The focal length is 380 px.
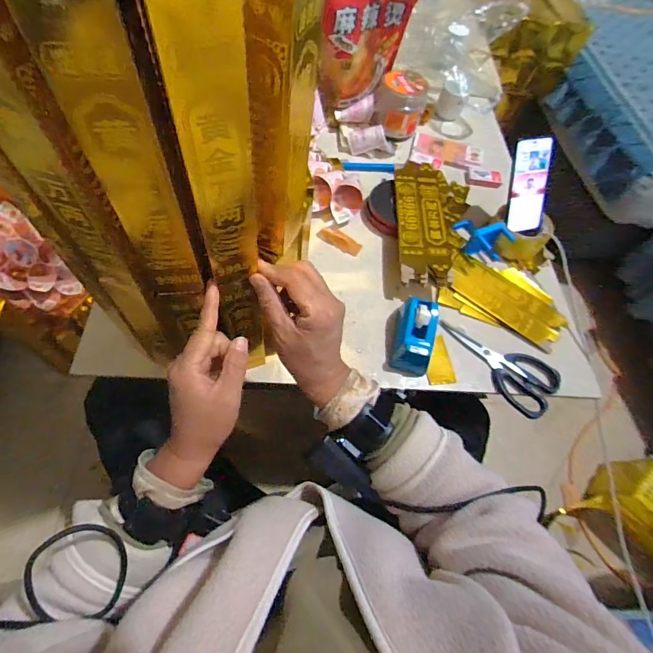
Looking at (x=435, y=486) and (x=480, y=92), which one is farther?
(x=480, y=92)

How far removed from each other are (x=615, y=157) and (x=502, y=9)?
0.522 metres

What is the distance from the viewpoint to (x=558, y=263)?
701mm

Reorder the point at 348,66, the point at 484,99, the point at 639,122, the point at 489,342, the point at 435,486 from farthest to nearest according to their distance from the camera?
the point at 639,122 → the point at 484,99 → the point at 348,66 → the point at 489,342 → the point at 435,486

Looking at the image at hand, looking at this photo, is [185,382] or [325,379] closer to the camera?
[185,382]

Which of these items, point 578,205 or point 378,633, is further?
point 578,205

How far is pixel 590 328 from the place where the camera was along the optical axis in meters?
1.279

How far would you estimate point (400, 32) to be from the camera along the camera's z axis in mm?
733

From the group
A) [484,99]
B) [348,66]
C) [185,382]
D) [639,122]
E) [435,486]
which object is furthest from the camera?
[639,122]

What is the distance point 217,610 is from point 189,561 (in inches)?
3.30

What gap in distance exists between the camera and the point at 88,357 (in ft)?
1.765

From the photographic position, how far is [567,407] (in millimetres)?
1004

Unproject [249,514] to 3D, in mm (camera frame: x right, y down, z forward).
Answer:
(-70, 165, 340)

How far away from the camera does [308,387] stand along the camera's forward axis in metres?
0.381

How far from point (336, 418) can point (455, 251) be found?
428mm

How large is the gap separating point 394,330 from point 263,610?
0.420 meters

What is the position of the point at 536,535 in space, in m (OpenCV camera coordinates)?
(0.174, 0.173, 0.340)

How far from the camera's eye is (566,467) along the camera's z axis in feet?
3.444

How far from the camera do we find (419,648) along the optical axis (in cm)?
22.1

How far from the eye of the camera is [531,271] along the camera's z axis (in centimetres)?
70.2

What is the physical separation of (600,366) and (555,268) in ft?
2.502

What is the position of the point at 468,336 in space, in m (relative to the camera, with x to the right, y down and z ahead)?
(0.225, 0.013, 0.626)

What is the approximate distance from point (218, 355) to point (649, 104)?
1437 mm
